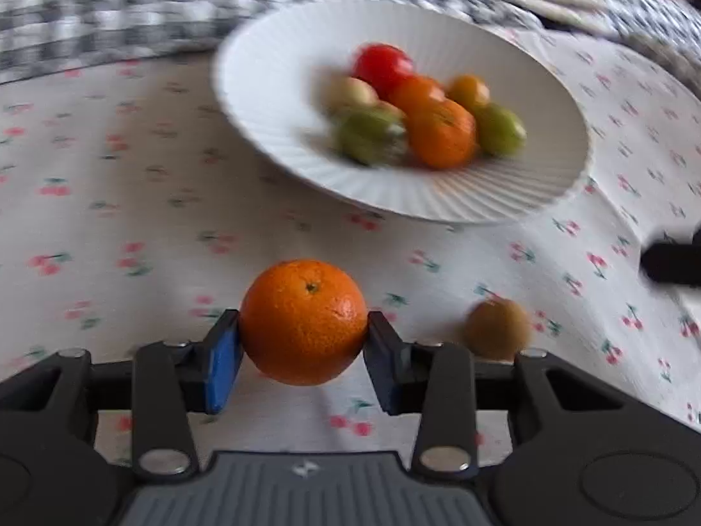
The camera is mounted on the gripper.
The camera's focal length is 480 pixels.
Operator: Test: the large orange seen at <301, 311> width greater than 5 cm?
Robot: no
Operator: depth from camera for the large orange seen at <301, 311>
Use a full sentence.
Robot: The range from the camera to the large orange seen at <301, 311> is 13.0 cm.
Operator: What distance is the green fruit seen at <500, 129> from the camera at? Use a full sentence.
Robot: In camera coordinates, the green fruit seen at <500, 129> has a depth of 23.8 cm.
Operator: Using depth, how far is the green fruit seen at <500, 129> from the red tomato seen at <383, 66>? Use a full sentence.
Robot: The real-world distance between the green fruit seen at <500, 129> and the red tomato seen at <383, 66> is approximately 8.3 cm.
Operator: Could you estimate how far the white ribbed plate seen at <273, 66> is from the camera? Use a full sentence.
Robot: Along the camera's viewing axis, the white ribbed plate seen at <273, 66> is 27.8 cm out.
